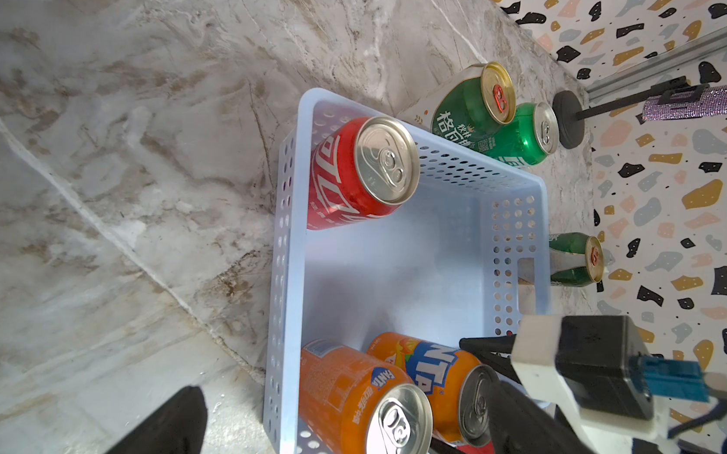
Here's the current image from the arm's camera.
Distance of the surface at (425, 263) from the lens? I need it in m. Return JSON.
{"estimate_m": 0.362}
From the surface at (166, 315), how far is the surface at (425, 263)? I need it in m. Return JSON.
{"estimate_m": 0.271}
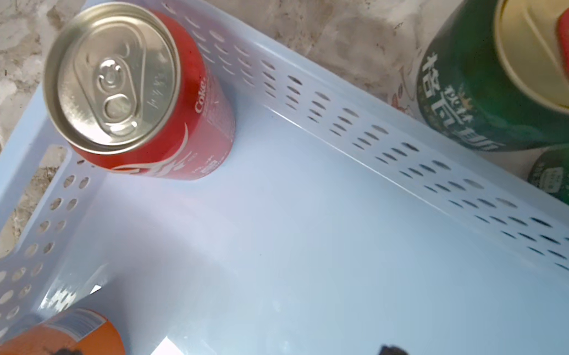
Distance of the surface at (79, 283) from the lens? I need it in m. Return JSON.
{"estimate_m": 0.236}
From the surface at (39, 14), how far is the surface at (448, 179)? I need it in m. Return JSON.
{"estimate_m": 0.289}
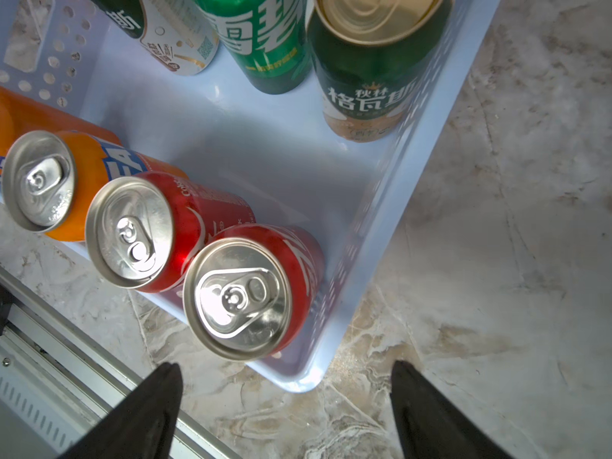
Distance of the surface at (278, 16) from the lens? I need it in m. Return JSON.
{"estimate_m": 0.146}
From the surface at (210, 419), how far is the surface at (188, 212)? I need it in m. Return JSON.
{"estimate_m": 0.220}
